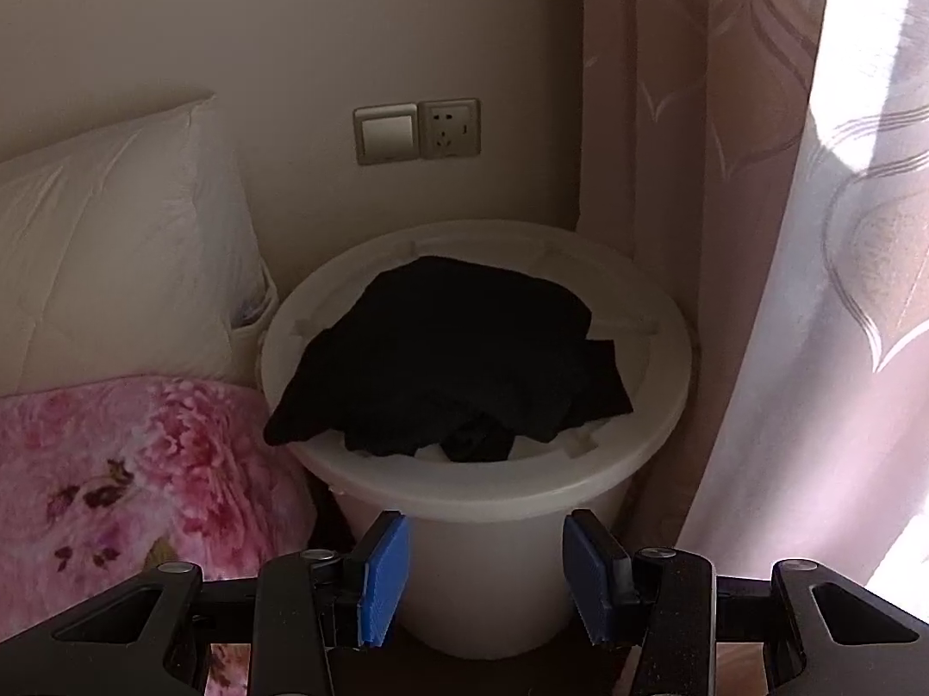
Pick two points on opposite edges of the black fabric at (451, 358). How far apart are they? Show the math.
Actual size ~ 35.2 cm
Endpoints: (306, 348), (617, 371)
Apparent size = sqrt((617 - 306)**2 + (371 - 348)**2) = 312 px
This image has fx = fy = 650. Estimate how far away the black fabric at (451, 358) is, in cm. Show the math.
Depth = focal length * actual size / apparent size = 650 * 35.2 / 312 = 73.3 cm
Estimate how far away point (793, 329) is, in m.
0.411
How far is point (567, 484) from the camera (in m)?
0.620
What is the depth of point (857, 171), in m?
0.315
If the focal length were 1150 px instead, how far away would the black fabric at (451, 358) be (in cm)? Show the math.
Depth = focal length * actual size / apparent size = 1150 * 35.2 / 312 = 129.7 cm
